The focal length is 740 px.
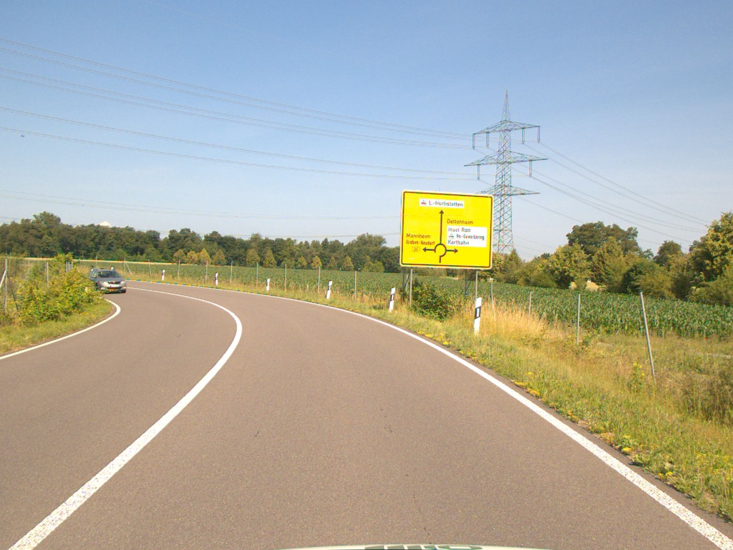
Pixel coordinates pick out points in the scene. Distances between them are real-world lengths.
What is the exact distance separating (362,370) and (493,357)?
92.8 inches

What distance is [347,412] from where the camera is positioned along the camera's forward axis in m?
8.28

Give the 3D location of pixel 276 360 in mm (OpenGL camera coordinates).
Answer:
(-1605, -1459, -13346)

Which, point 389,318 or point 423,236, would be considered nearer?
point 389,318

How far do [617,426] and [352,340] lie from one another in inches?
407

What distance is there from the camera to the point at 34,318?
20675 mm

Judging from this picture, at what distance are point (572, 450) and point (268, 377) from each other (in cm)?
549

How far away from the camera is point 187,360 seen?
13372 mm

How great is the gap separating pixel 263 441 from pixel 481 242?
21.3m

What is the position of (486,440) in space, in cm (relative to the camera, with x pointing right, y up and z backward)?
(111, -147, -686)

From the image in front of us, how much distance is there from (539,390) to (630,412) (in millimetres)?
1343

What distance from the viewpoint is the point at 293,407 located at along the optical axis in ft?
28.1

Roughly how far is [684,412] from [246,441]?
5.74m

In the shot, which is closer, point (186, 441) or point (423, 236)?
point (186, 441)

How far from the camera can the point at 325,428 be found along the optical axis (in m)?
7.39

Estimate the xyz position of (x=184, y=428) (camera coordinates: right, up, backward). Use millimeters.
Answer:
(-1803, -1456, -7400)

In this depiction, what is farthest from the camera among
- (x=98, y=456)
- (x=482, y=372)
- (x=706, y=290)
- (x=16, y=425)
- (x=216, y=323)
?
(x=706, y=290)

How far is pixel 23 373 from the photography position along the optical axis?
11.9m

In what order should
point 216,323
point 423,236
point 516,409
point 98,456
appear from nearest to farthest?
1. point 98,456
2. point 516,409
3. point 216,323
4. point 423,236

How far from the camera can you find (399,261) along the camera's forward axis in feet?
86.6

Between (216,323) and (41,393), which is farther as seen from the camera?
(216,323)

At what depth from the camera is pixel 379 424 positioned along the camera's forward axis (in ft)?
25.2

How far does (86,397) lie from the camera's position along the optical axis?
9357 millimetres
